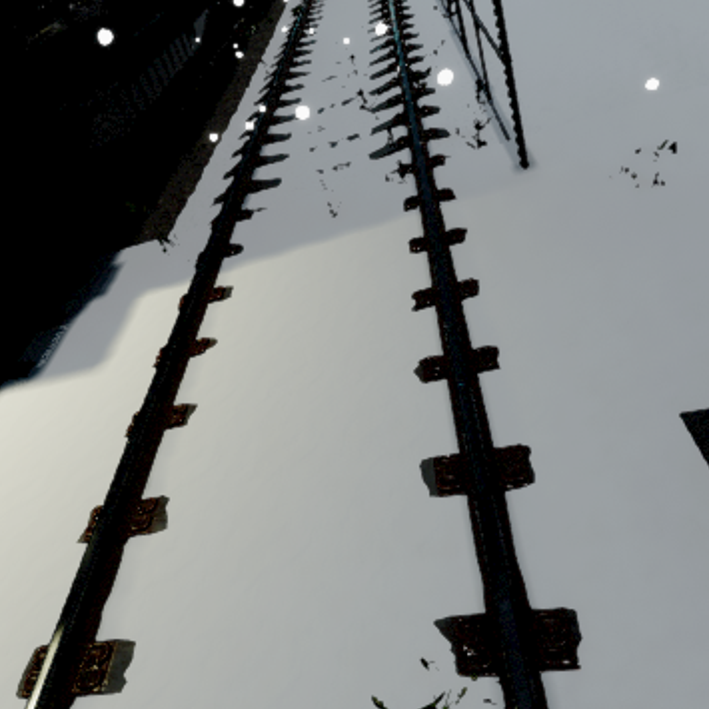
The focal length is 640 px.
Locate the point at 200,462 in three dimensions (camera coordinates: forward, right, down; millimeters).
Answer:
(4003, -986, 660)

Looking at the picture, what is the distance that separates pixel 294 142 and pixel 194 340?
420 centimetres

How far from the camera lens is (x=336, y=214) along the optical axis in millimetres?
5932

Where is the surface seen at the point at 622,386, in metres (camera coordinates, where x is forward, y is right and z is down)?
(3.62, 1.36, 0.14)

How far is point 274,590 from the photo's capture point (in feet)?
10.6

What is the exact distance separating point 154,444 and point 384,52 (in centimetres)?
841

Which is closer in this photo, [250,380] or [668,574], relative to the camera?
[668,574]

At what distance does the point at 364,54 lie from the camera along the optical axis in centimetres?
1051

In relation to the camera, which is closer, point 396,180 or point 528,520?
point 528,520

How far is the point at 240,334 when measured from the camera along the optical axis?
4.97 m

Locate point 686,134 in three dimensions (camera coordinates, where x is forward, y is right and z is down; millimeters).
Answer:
(5407, 2609, -1798)

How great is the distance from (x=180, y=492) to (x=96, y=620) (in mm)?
821

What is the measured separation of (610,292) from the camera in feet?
13.8

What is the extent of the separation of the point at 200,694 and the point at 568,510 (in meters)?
1.83

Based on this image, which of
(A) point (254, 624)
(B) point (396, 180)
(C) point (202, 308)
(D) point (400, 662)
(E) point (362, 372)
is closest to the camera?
(D) point (400, 662)

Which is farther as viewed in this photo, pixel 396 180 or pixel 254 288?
pixel 396 180

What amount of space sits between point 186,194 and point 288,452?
540cm

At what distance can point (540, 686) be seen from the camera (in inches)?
104

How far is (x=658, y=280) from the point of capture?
418 cm

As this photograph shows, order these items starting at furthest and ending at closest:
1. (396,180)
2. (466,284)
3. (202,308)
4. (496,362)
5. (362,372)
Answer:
(396,180), (202,308), (466,284), (362,372), (496,362)

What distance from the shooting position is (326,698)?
2783mm

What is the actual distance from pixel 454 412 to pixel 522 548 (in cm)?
88

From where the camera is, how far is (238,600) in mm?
3221
